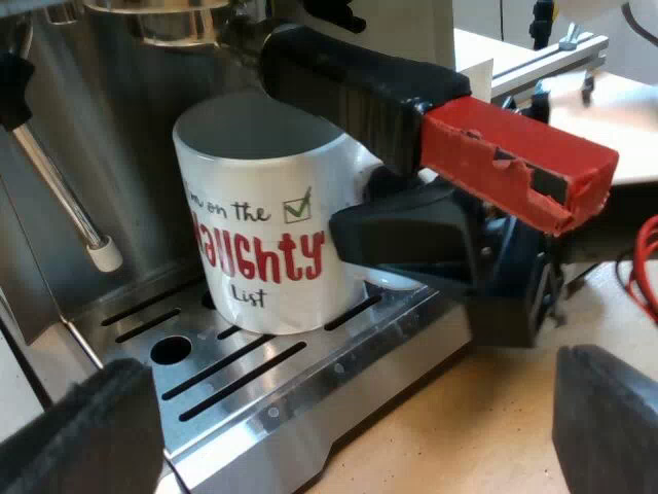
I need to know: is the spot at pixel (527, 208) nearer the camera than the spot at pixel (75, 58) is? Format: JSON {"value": true}
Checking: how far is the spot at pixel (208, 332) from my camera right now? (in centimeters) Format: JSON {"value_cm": 30.8}
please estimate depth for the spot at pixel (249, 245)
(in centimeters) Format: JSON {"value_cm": 27.5}
